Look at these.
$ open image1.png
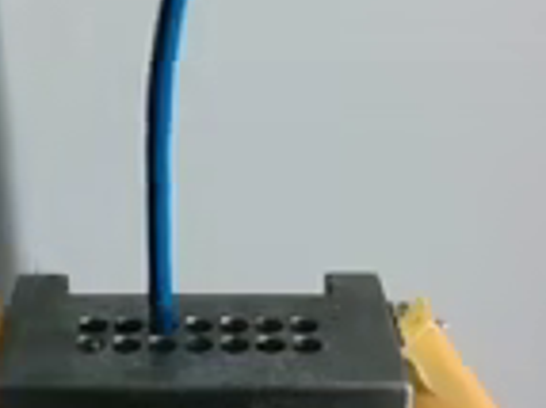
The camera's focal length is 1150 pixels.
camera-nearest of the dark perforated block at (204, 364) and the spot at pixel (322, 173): The dark perforated block at (204, 364)
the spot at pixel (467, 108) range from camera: 114 centimetres
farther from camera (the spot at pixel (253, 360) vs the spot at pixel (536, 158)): The spot at pixel (536, 158)
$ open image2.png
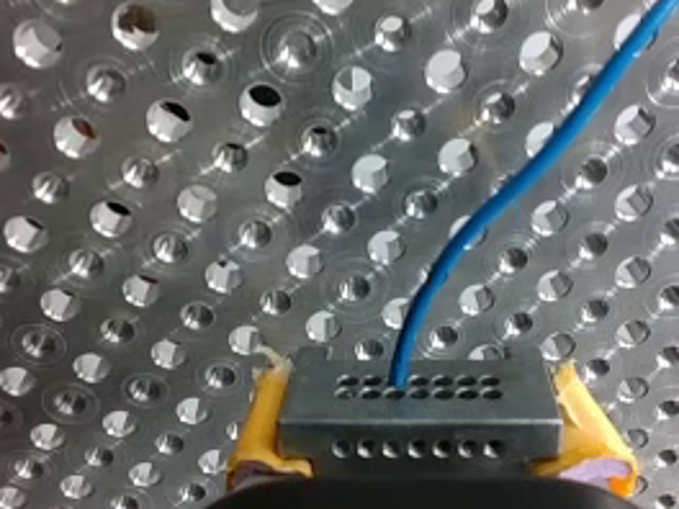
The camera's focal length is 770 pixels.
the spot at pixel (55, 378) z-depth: 21 centimetres
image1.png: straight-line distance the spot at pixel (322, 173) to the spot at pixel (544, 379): 42 centimetres
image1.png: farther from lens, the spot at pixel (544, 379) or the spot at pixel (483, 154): The spot at pixel (544, 379)
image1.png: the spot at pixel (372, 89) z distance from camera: 110 centimetres
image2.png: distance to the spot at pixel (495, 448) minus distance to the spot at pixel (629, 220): -8 centimetres
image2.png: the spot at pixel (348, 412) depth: 11 centimetres
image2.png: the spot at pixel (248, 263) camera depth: 19 centimetres
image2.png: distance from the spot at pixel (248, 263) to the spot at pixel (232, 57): 5 centimetres
